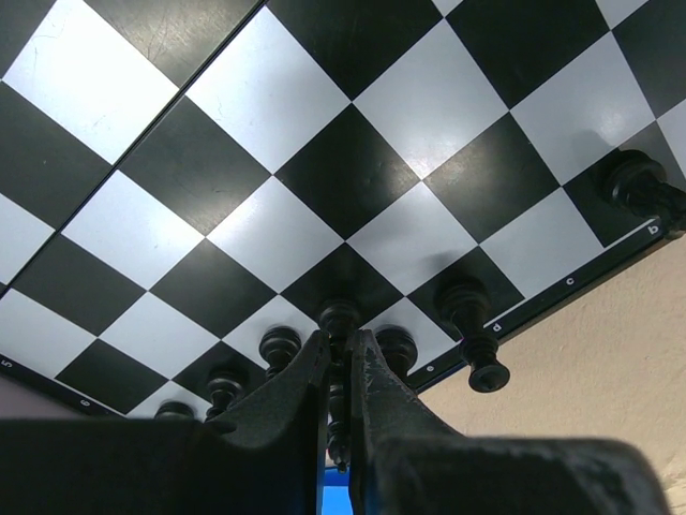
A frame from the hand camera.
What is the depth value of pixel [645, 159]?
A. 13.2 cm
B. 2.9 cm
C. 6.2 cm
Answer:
A.
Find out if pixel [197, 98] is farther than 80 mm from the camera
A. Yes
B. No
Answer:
A.
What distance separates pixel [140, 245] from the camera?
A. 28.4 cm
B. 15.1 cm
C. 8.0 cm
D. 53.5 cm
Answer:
B.
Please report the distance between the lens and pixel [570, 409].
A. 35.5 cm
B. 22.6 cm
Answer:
B.
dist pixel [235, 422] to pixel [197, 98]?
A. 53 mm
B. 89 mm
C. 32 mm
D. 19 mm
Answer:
B.
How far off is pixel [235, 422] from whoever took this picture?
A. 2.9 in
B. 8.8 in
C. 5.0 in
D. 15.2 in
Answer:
A.
